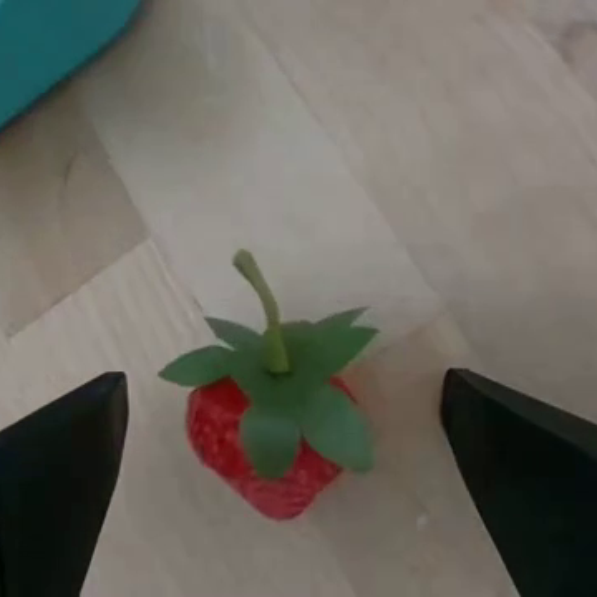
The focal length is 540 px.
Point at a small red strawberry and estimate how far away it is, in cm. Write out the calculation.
Location: (276, 425)
Edge pixels: (211, 346), (372, 449)
Apparent size = √((372 - 211)² + (449 - 346)²) = 191 px
Real size ≈ 3.4 cm
Depth = focal length × real size / apparent size = 540 × 3.4 / 191 = 9.6 cm
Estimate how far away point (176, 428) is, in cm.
12.6
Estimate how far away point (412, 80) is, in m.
0.118
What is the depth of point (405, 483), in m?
0.112
